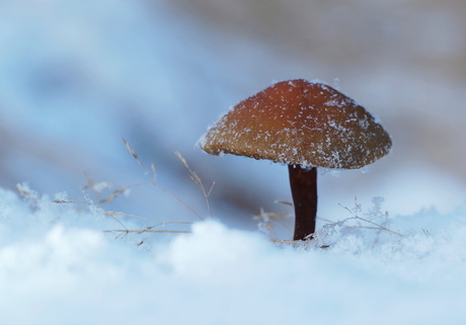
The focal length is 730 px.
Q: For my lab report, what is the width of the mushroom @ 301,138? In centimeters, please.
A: 2.7 cm.
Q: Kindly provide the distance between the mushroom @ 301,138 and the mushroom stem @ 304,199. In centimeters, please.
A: 1.8 cm.
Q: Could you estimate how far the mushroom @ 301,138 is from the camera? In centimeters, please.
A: 10.6 cm.
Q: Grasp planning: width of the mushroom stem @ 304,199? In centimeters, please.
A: 0.4 cm.
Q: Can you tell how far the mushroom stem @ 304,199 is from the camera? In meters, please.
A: 0.121 m.
